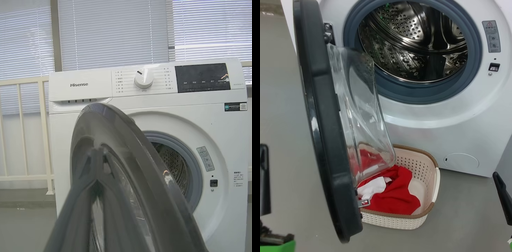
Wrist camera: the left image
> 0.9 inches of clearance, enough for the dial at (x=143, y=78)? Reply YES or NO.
NO
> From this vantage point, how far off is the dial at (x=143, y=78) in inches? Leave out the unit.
19.2
